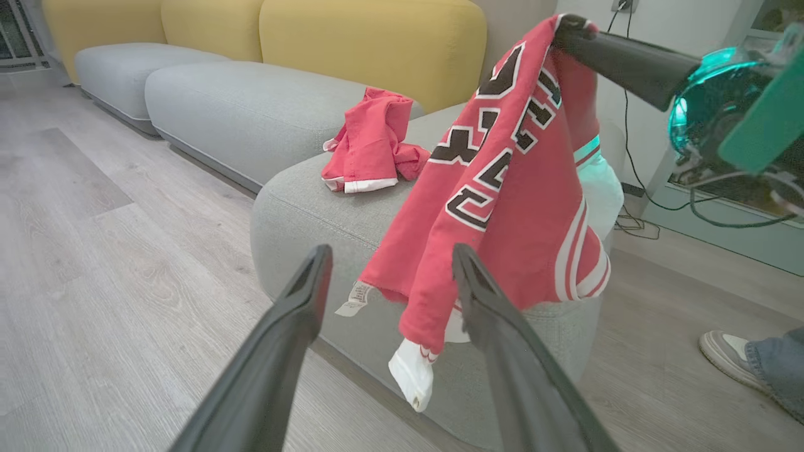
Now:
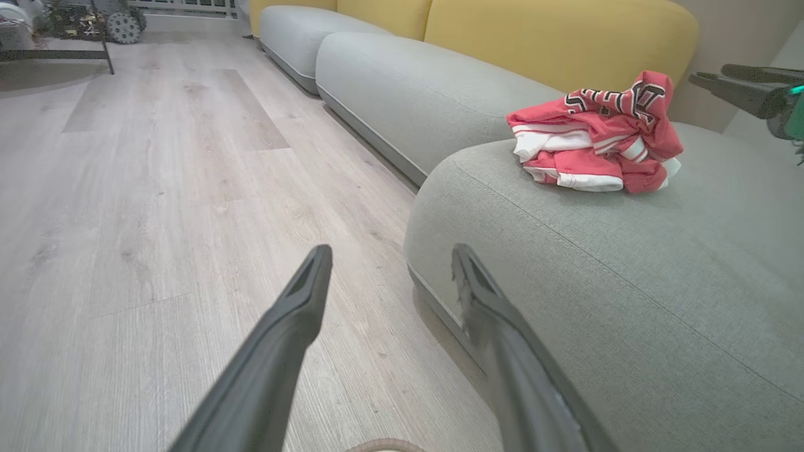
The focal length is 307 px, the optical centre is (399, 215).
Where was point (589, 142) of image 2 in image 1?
[361, 149]
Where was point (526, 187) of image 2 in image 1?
[324, 198]
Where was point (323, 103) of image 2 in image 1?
[167, 143]
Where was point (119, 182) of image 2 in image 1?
out of view
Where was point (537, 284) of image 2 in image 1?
[345, 280]
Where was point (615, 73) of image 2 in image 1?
[426, 65]
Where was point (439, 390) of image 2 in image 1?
[319, 396]
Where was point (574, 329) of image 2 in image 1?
[377, 308]
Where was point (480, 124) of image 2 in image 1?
[310, 140]
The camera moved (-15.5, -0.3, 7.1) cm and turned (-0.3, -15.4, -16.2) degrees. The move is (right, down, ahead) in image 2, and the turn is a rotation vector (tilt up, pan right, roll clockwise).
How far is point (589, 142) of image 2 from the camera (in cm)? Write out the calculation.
Match in image 1: (361, 149)
Lens distortion: small
With the camera's turn undone = (361, 149) rotated by (0.3, 15.4, 16.2) degrees = (463, 150)
Parallax in x = 463 - 589 = -126 px
Pixels from centre = 463 - 399 = 64 px
Depth = (focal length * move right - pixels from centre * move ahead) / parallax = (307 * (-15.5) - 64 * 7.1) / (-126) = (-4758.5 - 454.4) / (-126) = -5212.9 / (-126) = 41.4 cm
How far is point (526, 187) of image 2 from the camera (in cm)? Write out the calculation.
Match in image 1: (324, 198)
Lens distortion: small
With the camera's turn undone = (324, 198) rotated by (0.3, 15.4, 16.2) degrees = (415, 189)
Parallax in x = 415 - 526 = -111 px
Pixels from centre = 415 - 399 = 16 px
Depth = (focal length * move right - pixels from centre * move ahead) / parallax = (307 * (-15.5) - 16 * 7.1) / (-111) = (-4758.5 - 113.6) / (-111) = -4872.1 / (-111) = 43.9 cm
